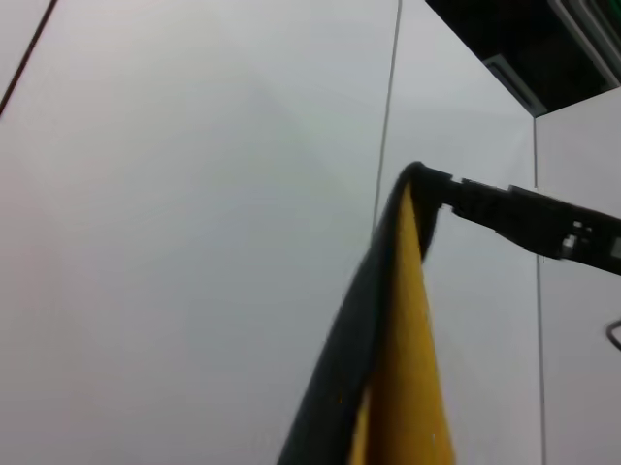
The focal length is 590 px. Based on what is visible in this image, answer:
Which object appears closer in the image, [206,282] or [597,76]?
[206,282]

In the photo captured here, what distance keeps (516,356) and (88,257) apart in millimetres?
629

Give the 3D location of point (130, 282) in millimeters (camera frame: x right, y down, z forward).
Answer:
(-148, 40, 505)

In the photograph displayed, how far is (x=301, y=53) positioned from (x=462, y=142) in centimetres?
32.7

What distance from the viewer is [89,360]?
1.548ft

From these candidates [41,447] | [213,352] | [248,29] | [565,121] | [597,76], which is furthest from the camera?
[597,76]

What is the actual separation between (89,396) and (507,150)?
79.7cm

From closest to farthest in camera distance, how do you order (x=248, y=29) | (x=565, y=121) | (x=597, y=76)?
(x=248, y=29) < (x=565, y=121) < (x=597, y=76)

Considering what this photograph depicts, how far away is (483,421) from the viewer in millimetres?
761

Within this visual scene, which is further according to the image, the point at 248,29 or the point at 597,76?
the point at 597,76

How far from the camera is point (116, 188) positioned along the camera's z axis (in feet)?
1.70

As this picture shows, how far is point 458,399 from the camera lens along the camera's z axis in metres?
0.74

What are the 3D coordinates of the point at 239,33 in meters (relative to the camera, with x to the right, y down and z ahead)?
(-0.072, -0.224, 0.655)

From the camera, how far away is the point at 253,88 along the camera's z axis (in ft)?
2.12

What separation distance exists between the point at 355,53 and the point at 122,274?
45.0cm

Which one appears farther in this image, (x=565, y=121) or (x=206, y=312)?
(x=565, y=121)

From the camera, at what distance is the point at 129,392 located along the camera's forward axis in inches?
19.01

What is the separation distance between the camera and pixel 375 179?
0.74 meters

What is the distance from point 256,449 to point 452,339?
334mm

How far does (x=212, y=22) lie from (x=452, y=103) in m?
0.44

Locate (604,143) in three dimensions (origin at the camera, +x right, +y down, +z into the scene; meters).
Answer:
(0.500, -0.154, 0.997)

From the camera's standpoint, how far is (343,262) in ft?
2.19

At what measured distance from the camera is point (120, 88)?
1.785 ft
